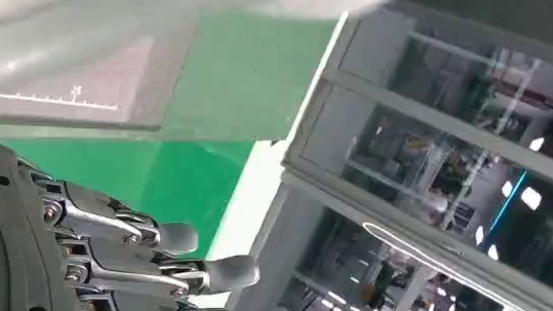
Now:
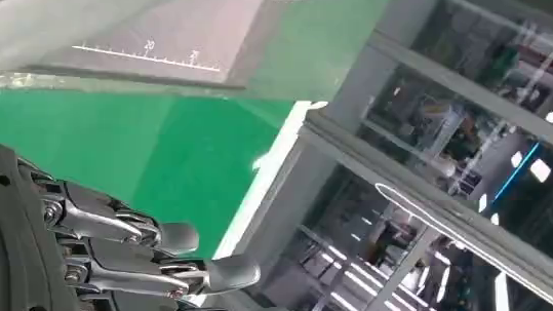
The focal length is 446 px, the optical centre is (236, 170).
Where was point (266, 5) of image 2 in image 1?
[164, 39]
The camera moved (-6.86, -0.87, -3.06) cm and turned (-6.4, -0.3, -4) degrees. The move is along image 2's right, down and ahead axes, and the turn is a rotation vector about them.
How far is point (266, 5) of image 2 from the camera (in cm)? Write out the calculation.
In image 1: (164, 39)
Lens distortion: small
Corrected for the turn = (164, 39) rotated by (6.4, 0.3, 4) degrees = (175, -22)
Parallax in x = 175 - 266 = -91 px
Pixels from centre = 175 - 236 = -61 px
Depth = (focal length × move right - pixels from centre × move ahead) / parallax = (446 × (-6.86) - (-61) × (-3.06)) / (-91) = (-3059.56 - 186.66) / (-91) = -3246.22 / (-91) = 35.7 cm
